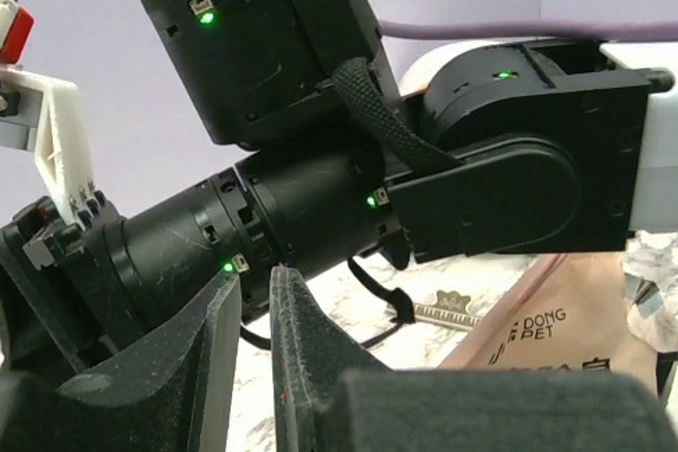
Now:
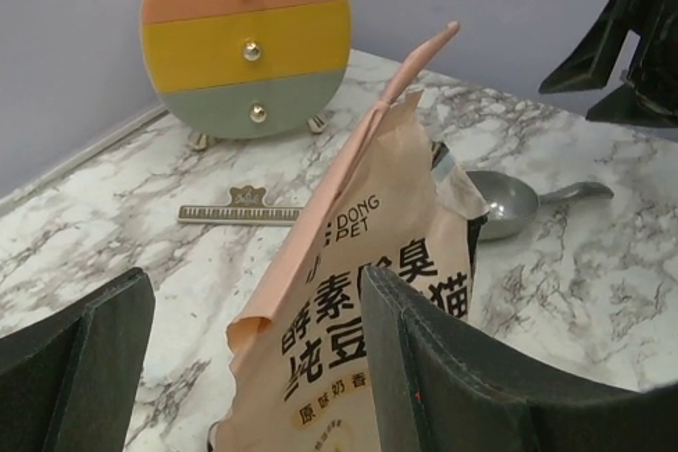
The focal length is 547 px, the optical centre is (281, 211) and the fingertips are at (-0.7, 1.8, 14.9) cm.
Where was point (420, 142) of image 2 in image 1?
[614, 275]
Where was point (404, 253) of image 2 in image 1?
[587, 367]
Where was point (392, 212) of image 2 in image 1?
[578, 327]
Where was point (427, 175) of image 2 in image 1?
[620, 305]
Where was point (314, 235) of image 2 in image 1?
[498, 324]
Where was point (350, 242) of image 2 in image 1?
[534, 343]
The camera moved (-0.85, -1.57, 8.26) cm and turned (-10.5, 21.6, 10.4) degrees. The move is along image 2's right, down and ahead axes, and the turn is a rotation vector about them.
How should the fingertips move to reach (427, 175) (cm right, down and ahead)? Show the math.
Same point in image 1: (620, 305)
Lens distortion: small
Corrected for the turn = (620, 305) rotated by (10.5, -21.6, -10.4) degrees = (380, 161)
Disparity in x = 380 - 427 = -47 px
Pixels from centre = 380 - 281 = 99 px
Depth = (focal length * move right - pixels from centre * move ahead) / disparity = (547 * (-0.85) - 99 * 8.26) / (-47) = (-464.95 - 817.74) / (-47) = -1282.69 / (-47) = 27.3 cm
Right of the camera = (x - centre x) * depth / focal length = (427 - 281) * 27.3 / 547 = 7.3 cm
Down from the camera = (y - centre y) * depth / focal length = (175 - 211) * 27.3 / 547 = -1.8 cm
From the fingertips = (right, down, depth) - fingertips = (7.3, -1.8, 27.3) - (-0.7, 1.8, 14.9) = (8.0, -3.6, 12.4) cm
Is that point where the fingertips would close? no
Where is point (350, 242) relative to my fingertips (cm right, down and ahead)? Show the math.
Same point in image 1: (534, 343)
Lens distortion: small
Corrected for the turn = (534, 343) rotated by (10.5, -21.6, -10.4) degrees = (318, 208)
Disparity in y = 208 - 242 = -34 px
Pixels from centre = 208 - 211 = -3 px
Depth = (focal length * move down - pixels from centre * move ahead) / disparity = (547 * (-1.57) - (-3) * 8.26) / (-34) = (-858.79 - (-24.78)) / (-34) = -834.01 / (-34) = 24.5 cm
Right of the camera = (x - centre x) * depth / focal length = (350 - 281) * 24.5 / 547 = 3.1 cm
Down from the camera = (y - centre y) * depth / focal length = (242 - 211) * 24.5 / 547 = 1.4 cm
From the fingertips = (right, down, depth) - fingertips = (3.1, 1.4, 24.5) - (-0.7, 1.8, 14.9) = (3.8, -0.4, 9.6) cm
Is that point where the fingertips would close? no
